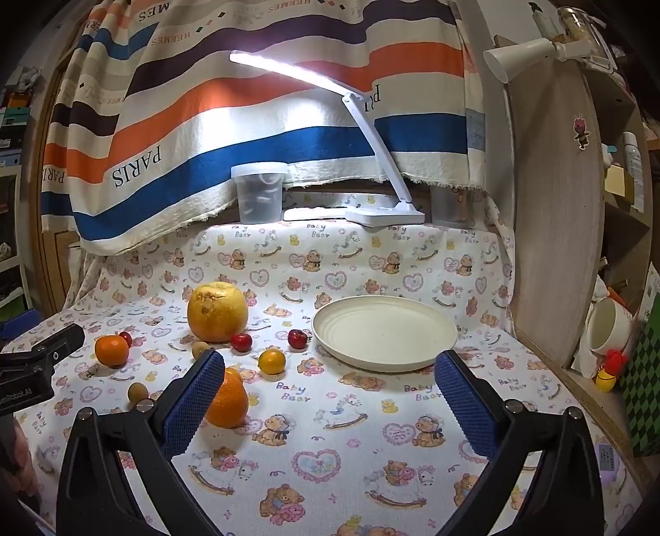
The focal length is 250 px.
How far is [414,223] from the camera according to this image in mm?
413

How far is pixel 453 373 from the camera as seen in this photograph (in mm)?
86

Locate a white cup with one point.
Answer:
(609,326)

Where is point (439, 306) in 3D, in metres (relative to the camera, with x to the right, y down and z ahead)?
(0.183, 0.048, 0.393)

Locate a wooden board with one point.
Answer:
[557, 231]

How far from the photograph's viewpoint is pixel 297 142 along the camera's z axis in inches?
16.14

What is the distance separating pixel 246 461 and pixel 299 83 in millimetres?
541

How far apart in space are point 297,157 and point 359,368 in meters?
0.367

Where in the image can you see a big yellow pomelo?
(218,312)

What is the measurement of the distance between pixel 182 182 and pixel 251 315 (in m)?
0.260

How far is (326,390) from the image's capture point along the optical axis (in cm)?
23.7

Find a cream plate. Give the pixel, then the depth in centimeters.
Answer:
(385,332), 34.0 centimeters

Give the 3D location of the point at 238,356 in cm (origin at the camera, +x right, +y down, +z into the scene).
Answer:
(-11.3, 9.7, 28.6)

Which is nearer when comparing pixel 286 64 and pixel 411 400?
pixel 411 400

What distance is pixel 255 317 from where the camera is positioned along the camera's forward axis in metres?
0.395

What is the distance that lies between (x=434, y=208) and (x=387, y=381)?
322 millimetres

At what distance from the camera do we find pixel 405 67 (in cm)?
28.8

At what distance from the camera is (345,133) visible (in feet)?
1.424

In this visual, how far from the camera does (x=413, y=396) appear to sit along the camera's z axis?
8.73 inches

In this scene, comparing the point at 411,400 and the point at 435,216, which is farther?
the point at 435,216

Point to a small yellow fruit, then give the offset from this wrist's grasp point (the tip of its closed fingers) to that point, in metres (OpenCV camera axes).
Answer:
(271,361), offset (-0.063, 0.051, 0.123)
